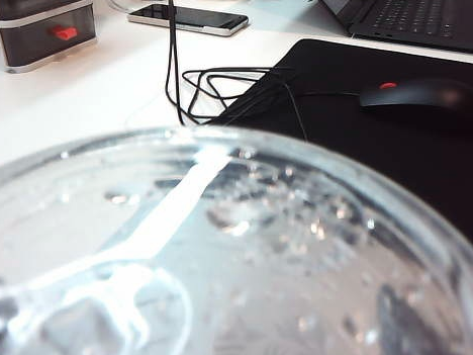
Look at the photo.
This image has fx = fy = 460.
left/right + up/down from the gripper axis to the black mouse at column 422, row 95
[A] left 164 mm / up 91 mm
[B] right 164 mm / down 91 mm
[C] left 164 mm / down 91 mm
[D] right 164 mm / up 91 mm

B

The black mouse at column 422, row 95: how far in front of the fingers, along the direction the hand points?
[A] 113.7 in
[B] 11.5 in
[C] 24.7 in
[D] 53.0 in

B

